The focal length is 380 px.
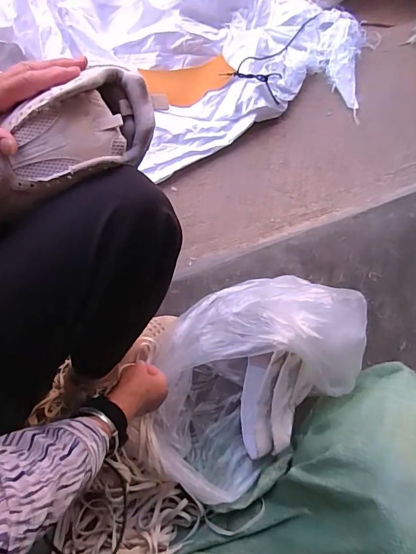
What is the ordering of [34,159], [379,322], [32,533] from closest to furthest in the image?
1. [32,533]
2. [34,159]
3. [379,322]

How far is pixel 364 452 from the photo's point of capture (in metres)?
0.564

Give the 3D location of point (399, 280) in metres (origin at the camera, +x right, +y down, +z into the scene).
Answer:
(0.384, 0.005, 0.852)

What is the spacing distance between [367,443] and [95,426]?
1.247ft

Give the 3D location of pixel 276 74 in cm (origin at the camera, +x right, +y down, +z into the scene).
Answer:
(14.0, -44.5, 85.8)

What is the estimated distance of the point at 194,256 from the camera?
0.803m

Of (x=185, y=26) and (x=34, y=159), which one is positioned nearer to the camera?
(x=34, y=159)

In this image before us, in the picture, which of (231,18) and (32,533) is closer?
(32,533)

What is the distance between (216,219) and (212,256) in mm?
84

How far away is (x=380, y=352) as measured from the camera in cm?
81.2

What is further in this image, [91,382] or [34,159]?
[91,382]

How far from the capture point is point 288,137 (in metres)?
0.890

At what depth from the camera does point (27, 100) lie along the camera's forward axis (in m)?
0.343

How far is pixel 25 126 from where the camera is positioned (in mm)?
339

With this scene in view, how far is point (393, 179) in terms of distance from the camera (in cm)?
91.3

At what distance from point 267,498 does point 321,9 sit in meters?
1.087

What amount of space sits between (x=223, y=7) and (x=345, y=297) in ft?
2.460

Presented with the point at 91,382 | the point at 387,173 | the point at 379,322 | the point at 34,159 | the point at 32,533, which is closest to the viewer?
the point at 32,533

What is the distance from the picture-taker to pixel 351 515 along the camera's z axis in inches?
21.90

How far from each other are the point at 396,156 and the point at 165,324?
0.650 m

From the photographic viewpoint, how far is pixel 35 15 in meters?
0.793

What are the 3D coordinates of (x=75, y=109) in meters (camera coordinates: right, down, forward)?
(-0.129, -0.160, 0.347)

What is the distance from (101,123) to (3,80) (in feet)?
0.332
